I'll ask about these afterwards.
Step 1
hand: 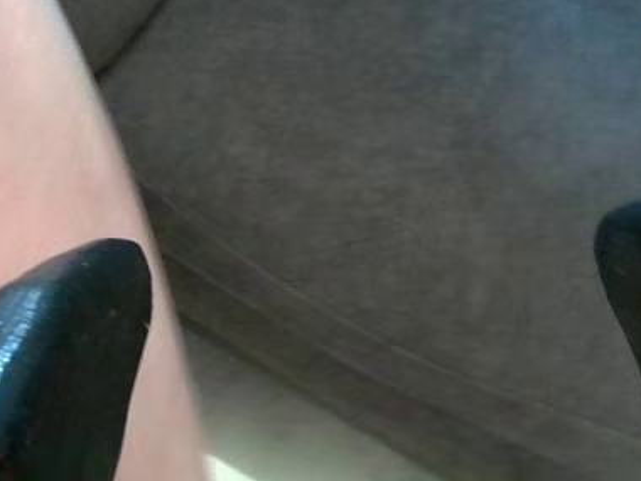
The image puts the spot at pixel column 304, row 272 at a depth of 44.8 centimetres.
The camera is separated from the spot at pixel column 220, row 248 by 45.6 centimetres.
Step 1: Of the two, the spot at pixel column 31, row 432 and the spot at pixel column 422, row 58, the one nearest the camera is the spot at pixel column 31, row 432.
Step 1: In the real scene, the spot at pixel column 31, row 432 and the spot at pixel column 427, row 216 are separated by 39.2 centimetres, point to point.
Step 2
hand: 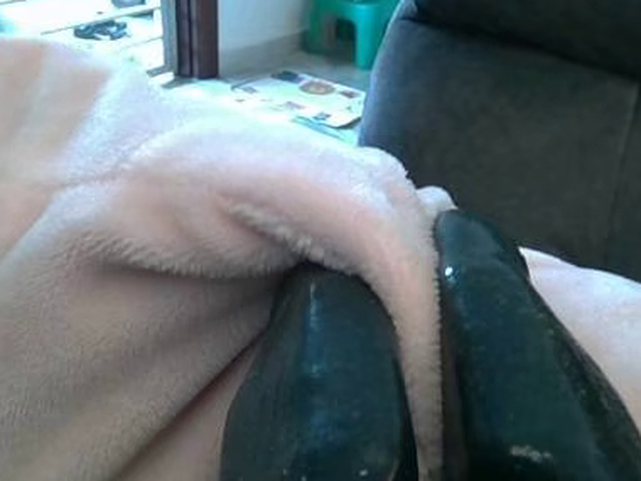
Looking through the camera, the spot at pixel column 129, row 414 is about 8.3 centimetres away.
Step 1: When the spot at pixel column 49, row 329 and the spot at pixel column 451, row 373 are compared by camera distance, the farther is the spot at pixel column 451, row 373.
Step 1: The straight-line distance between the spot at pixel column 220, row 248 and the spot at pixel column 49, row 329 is 39.1 centimetres.
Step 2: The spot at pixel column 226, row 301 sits 8.3 centimetres from the camera.
